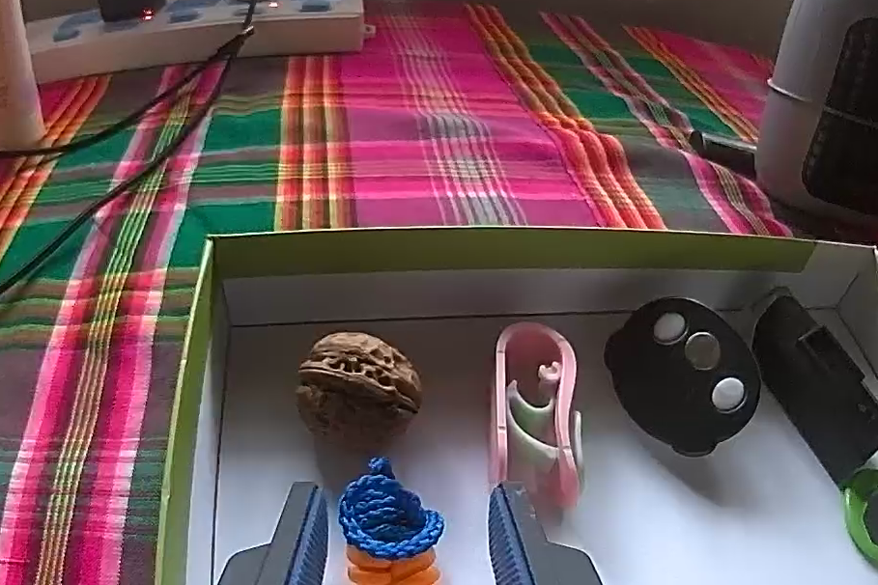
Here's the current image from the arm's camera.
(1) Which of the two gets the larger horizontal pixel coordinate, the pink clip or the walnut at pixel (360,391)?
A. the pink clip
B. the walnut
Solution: A
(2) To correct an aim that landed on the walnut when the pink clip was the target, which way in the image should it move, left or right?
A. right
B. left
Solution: A
